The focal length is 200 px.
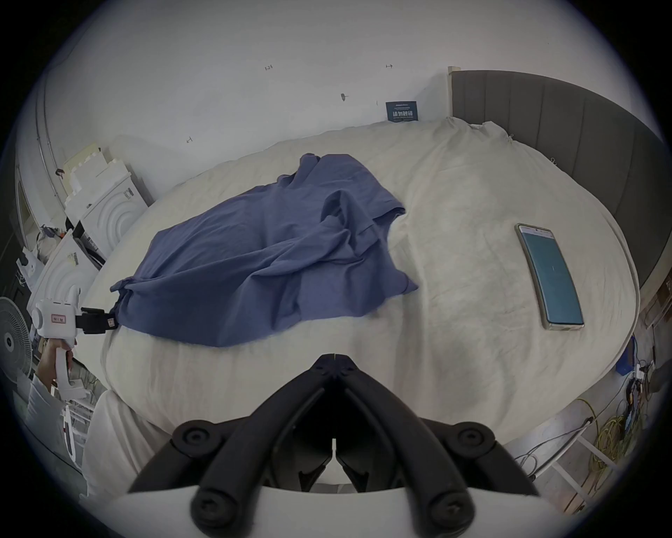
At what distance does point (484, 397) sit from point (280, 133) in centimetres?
125.8

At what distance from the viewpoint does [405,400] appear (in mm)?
129

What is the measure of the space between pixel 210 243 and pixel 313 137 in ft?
2.392

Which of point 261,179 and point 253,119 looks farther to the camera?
point 253,119

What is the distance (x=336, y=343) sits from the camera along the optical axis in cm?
17.4

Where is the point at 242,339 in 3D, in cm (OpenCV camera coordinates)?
(-10.1, 7.5, 19.1)

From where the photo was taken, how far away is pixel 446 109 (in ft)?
2.502

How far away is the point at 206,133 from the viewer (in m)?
0.854

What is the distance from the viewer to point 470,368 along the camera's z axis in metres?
0.131

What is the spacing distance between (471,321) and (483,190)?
0.854 ft

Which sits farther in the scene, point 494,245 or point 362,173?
point 362,173

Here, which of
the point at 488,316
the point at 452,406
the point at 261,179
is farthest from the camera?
the point at 261,179

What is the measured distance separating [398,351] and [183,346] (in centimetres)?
26.1

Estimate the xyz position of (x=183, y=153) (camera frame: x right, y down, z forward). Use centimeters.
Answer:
(-101.6, -77.1, 91.1)

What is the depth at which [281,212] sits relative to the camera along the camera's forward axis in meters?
0.320

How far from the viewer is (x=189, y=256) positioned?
320 mm

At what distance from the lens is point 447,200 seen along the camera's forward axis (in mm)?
274

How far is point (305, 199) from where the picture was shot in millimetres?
335

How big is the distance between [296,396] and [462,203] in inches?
12.97

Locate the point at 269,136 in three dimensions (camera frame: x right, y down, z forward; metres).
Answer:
(-0.376, -0.749, 0.923)

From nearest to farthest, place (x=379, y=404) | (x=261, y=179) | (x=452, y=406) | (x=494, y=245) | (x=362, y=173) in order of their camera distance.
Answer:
(x=379, y=404)
(x=452, y=406)
(x=494, y=245)
(x=362, y=173)
(x=261, y=179)

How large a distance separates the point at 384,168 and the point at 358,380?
15.76 inches
